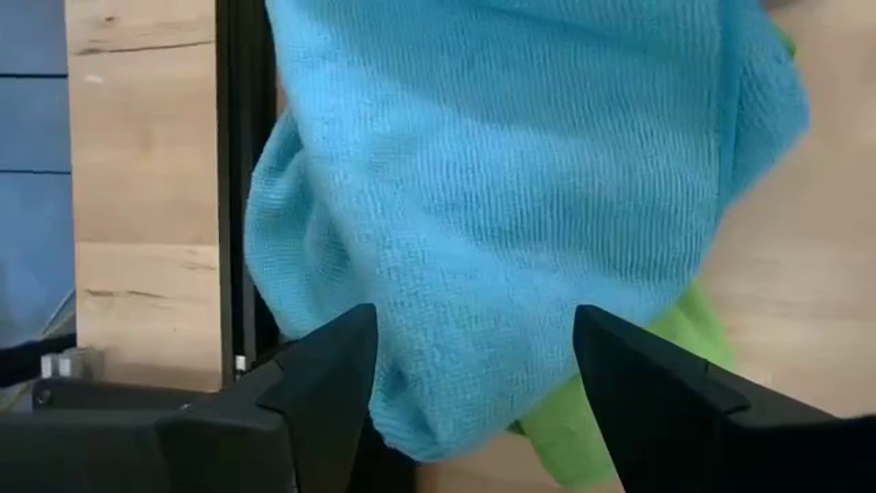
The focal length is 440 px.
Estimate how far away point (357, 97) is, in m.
0.142
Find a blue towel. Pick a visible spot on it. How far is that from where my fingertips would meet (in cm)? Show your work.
Where the fingertips would meet: pixel (482, 327), depth ≈ 11.0 cm
Blue towel: pixel (533, 178), depth ≈ 14.0 cm
Ahead = object depth - fingertip depth = 14.0 - 11.0 = 3.0 cm
Right of the fingertips ≈ 1.9 cm
Down from the fingertips ≈ -4.2 cm
Total distance = √(ahead² + right² + down²) = √(3.0² + 1.9² + (-4.2)²) = 5.5 cm
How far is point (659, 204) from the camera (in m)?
0.147
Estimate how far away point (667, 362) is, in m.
0.074
